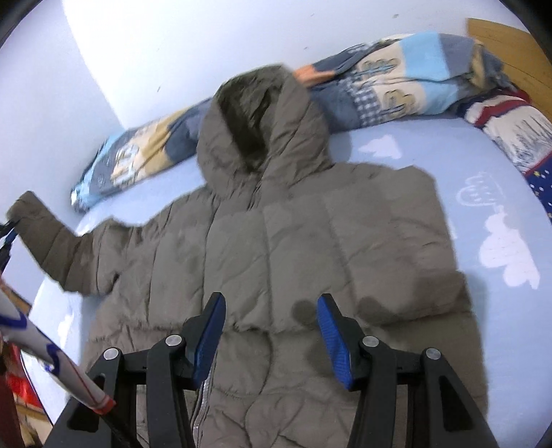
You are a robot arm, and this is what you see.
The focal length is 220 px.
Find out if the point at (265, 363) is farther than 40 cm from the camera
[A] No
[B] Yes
A

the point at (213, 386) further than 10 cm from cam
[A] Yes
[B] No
A

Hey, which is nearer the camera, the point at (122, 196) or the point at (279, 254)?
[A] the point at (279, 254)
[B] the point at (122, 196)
A

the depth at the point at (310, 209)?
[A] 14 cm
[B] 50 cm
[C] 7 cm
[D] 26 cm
D

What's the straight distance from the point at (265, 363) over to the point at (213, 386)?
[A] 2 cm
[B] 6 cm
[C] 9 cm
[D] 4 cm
B

